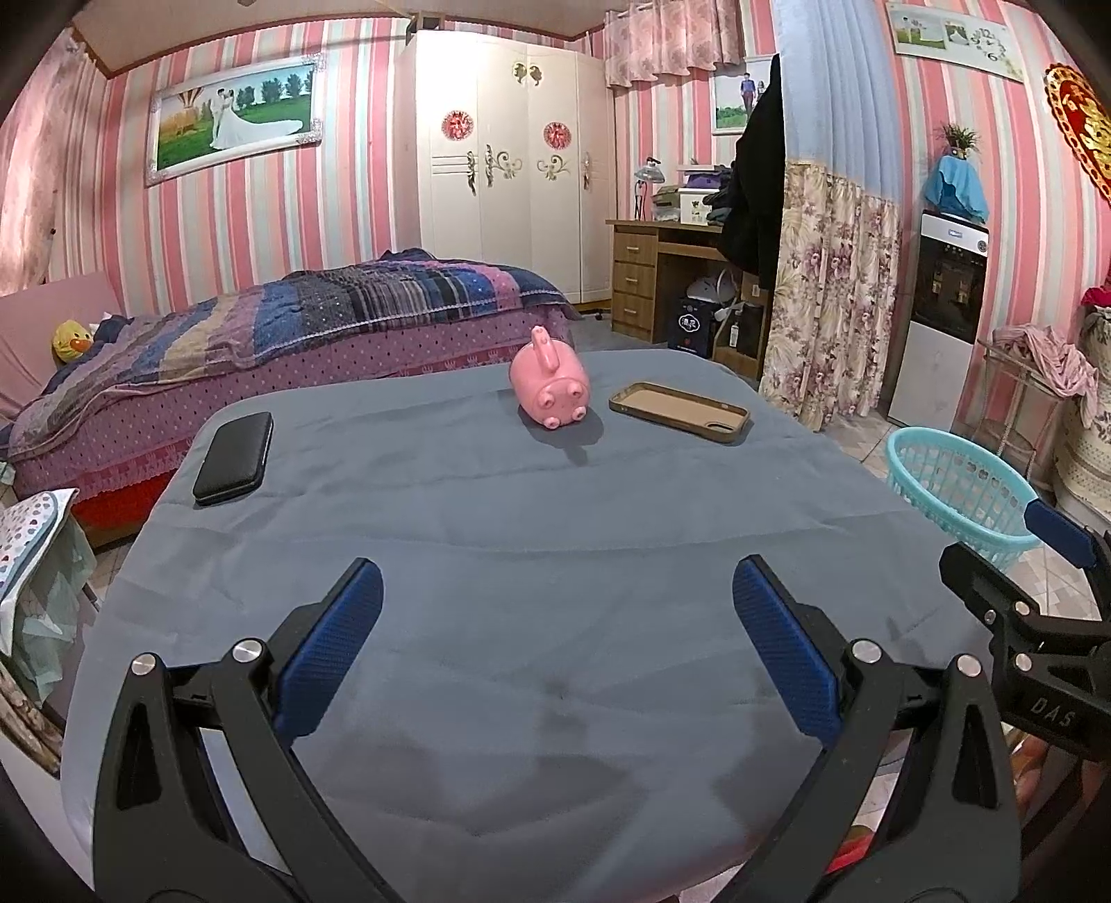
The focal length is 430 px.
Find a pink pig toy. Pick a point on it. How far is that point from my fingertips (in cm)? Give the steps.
Where the fingertips would meet: at (553, 554), depth ≈ 13.1 cm
Pink pig toy: at (549, 380), depth ≈ 40.8 cm
Forward = object depth - fingertip depth = 40.8 - 13.1 = 27.7 cm
Right of the fingertips ≈ -0.5 cm
Down from the fingertips ≈ -9.3 cm
Straight-line distance = sqrt(forward^2 + right^2 + down^2) = sqrt(27.7^2 + (-0.5)^2 + (-9.3)^2) = 29.2 cm
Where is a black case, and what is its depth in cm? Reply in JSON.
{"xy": [233, 468], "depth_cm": 33.8}
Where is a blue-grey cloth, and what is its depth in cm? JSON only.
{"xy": [557, 716], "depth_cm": 17.8}
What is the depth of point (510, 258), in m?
2.707
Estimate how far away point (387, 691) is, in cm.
18.5
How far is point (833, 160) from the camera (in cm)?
88.2
